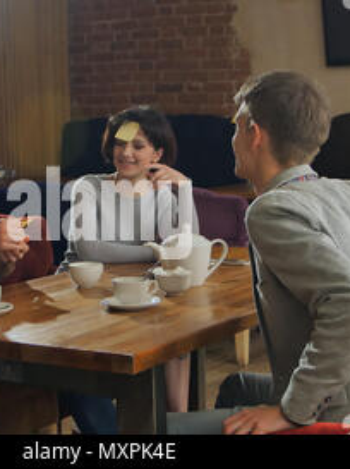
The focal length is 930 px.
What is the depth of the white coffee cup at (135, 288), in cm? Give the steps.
Edge pixels: (112, 288), (154, 288)
Real size ≈ 9.4 cm
Size in pixels = 154 - 112 = 42 px
Depth = focal length * real size / size in pixels = 930 * 9.4 / 42 = 208.1 cm
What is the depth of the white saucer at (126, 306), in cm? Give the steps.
Edge pixels: (101, 303), (161, 301)
Real size ≈ 13.4 cm
Size in pixels = sqrt((161 - 101)^2 + (303 - 301)^2) = 60 px
Depth = focal length * real size / size in pixels = 930 * 13.4 / 60 = 207.7 cm
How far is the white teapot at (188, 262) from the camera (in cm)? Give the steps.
Edge pixels: (147, 244), (228, 244)
Real size ≈ 20.3 cm
Size in pixels = 228 - 147 = 81 px
Depth = focal length * real size / size in pixels = 930 * 20.3 / 81 = 233.1 cm
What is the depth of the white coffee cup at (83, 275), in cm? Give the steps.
Edge pixels: (68, 271), (103, 271)
Real size ≈ 8.8 cm
Size in pixels = 103 - 68 = 35 px
Depth = focal length * real size / size in pixels = 930 * 8.8 / 35 = 233.8 cm
